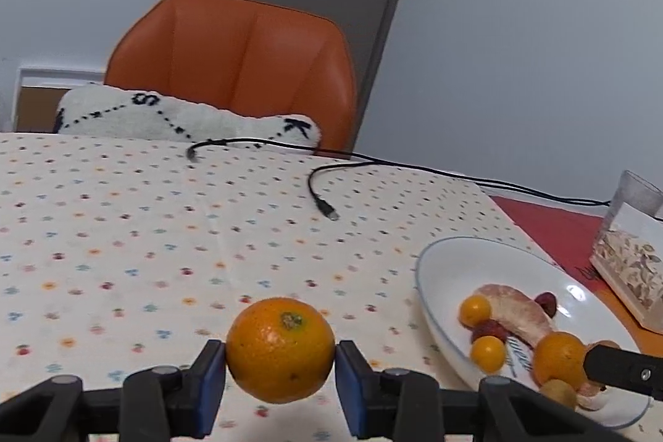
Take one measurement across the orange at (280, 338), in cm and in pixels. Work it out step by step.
True size ≈ 3.4 cm
Edge pixels: (280, 297), (280, 402)
Apparent size = 402 - 297 = 105 px
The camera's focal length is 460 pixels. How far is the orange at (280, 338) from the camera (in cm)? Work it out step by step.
Depth = focal length · true size / apparent size = 460 · 3.4 / 105 = 14.9 cm
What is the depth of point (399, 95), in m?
1.63
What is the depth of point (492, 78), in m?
1.18
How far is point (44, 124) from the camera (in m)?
1.43
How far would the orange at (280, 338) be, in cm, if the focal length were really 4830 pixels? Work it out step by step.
Depth = focal length · true size / apparent size = 4830 · 3.4 / 105 = 156.4 cm
